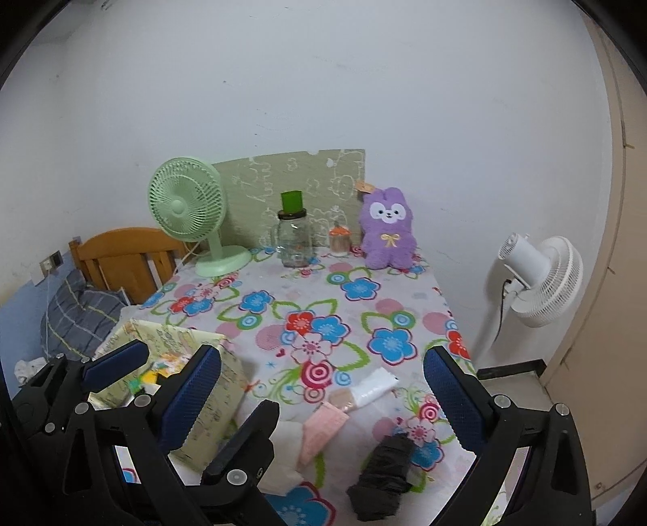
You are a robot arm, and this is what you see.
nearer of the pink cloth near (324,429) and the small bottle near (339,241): pink cloth
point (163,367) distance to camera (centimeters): 25.7
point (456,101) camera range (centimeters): 48.5
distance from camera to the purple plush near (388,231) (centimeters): 57.8
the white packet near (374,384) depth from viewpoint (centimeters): 29.6
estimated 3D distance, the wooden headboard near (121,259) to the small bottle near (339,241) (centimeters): 94.7
